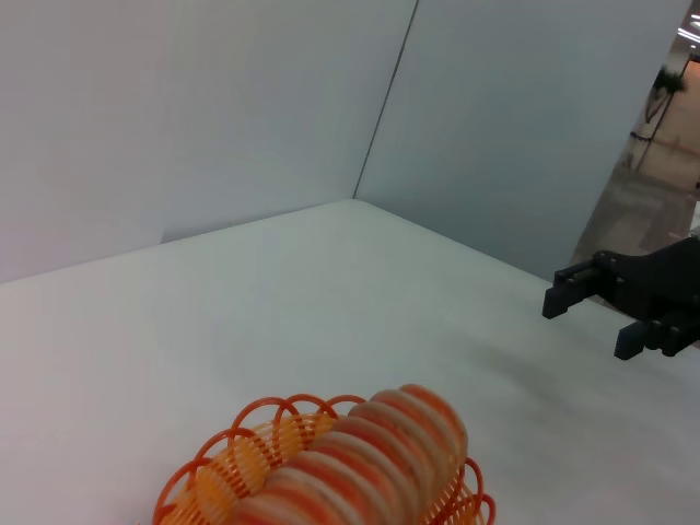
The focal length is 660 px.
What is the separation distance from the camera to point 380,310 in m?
0.621

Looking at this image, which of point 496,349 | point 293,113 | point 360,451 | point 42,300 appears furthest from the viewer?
point 293,113

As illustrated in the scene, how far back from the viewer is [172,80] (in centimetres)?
53.0

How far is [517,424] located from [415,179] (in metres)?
0.501

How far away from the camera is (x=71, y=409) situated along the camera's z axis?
0.376m

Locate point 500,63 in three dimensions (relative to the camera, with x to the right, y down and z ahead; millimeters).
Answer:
(205, -264, 874)

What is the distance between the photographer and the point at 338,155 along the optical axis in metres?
0.848

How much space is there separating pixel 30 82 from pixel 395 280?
0.397m

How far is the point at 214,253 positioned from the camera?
0.630m

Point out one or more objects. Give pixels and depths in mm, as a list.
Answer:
- basket (209, 479): 301 mm

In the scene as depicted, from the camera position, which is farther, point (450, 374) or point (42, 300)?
point (450, 374)

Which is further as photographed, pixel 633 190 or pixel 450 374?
pixel 633 190

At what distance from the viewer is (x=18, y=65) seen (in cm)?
41.1

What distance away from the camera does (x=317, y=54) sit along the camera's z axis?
0.700 metres

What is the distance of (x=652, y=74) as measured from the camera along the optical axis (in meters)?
0.848

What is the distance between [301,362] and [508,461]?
6.28 inches

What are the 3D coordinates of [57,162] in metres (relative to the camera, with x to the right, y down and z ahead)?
(-0.199, -0.073, 0.469)

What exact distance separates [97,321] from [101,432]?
12.0 cm
